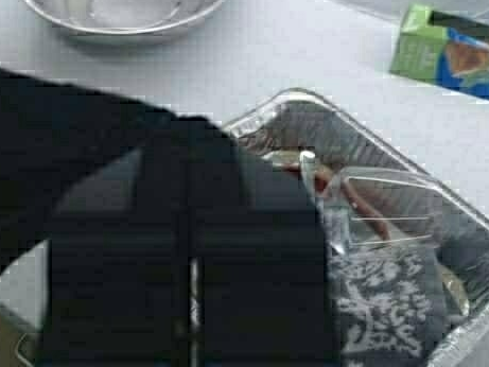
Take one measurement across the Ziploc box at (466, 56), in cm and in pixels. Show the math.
Physical size ≈ 7.6 cm
Edge pixels: (458, 90), (475, 21)
Size in the image = √((475 - 458)² + (90 - 21)²) = 71 px
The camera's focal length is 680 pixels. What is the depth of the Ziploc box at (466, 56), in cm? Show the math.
Distance = focal length × physical size / size in the image = 680 × 7.6 / 71 = 72.8 cm
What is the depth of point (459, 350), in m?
0.480
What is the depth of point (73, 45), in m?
0.791
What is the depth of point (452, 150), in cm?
67.8
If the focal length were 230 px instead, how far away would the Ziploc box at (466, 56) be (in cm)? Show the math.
Distance = focal length × physical size / size in the image = 230 × 7.6 / 71 = 24.6 cm
